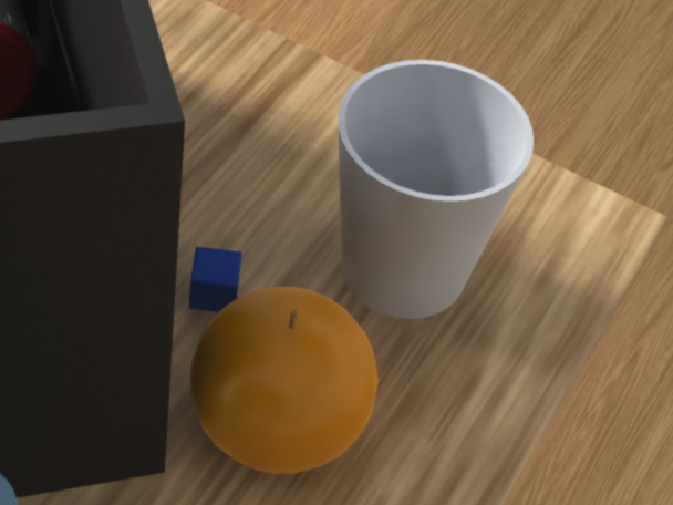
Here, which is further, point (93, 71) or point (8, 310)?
point (93, 71)

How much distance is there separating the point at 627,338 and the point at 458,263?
1.060 metres

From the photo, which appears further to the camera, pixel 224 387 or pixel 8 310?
pixel 224 387

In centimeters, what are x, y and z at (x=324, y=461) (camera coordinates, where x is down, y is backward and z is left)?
(9.0, -66.9, 0.5)

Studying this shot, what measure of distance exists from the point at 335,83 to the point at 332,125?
3.3 cm

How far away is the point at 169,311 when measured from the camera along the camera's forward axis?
60.1 centimetres

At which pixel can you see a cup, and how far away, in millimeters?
[431, 153], 767 millimeters

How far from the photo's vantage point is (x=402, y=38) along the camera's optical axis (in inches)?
80.06

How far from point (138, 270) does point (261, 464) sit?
0.127 metres

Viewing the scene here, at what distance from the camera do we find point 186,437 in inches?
27.66

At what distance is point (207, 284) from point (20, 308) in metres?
0.169

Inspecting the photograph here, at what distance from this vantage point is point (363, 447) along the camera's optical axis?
710 millimetres

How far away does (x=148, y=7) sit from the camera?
558 mm

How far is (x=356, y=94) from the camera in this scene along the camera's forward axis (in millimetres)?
719

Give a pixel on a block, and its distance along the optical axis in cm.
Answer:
[214,278], 73.6 cm

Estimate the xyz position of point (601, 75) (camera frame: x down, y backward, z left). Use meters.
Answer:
(-0.229, -2.030, -0.344)

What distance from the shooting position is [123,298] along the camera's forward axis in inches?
23.11

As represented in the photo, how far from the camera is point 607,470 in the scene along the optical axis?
5.350 ft
